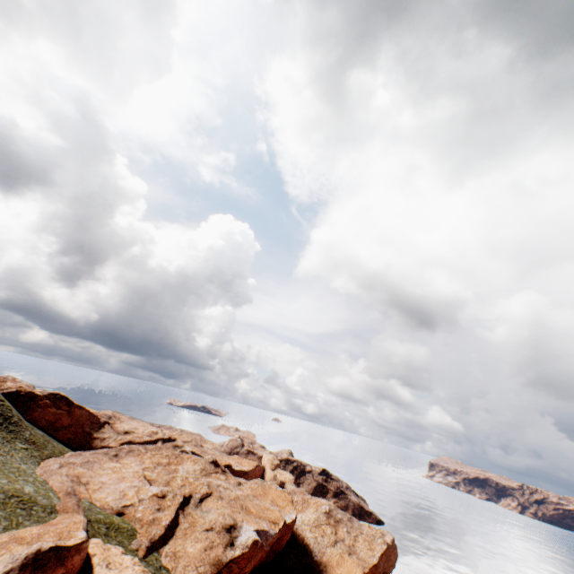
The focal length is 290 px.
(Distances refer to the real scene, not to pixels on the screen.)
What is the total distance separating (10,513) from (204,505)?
23.7 meters

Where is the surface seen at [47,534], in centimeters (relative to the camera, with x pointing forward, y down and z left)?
(2300, 1980, 1923)

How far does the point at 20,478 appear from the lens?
31.2 meters

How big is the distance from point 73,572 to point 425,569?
3054 inches

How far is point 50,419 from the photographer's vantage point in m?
55.3

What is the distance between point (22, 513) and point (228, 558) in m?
20.5

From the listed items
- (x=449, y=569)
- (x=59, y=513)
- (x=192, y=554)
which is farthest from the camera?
(x=449, y=569)

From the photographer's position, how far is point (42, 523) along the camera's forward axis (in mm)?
25719

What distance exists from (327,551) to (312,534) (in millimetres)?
5574

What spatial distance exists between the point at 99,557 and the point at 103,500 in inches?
500

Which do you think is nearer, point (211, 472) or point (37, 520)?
point (37, 520)

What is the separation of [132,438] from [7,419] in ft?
104

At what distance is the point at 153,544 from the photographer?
103 feet

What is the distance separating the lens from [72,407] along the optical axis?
59656 millimetres

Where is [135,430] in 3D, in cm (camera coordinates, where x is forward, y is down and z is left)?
(7700, 3862, 4055)

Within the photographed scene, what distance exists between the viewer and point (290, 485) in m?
78.8

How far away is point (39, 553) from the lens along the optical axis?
18859 millimetres

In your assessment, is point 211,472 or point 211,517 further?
point 211,472

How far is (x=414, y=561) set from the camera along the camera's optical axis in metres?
67.3

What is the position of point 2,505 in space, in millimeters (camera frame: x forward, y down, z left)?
(25234, 19202, 25037)

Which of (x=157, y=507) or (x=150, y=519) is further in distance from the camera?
(x=157, y=507)

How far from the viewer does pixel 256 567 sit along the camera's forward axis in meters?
41.6

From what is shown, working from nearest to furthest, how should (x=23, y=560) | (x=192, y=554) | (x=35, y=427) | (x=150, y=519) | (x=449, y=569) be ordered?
1. (x=23, y=560)
2. (x=192, y=554)
3. (x=150, y=519)
4. (x=35, y=427)
5. (x=449, y=569)
